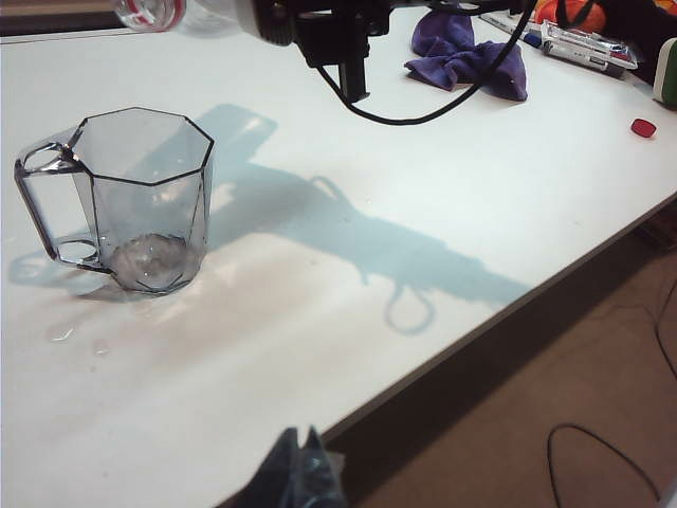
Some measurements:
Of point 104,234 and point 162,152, point 104,234 is lower.
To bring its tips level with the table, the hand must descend 18 cm.
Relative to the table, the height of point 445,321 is 0 cm.
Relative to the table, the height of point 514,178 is 0 cm.
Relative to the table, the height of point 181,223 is 6 cm.
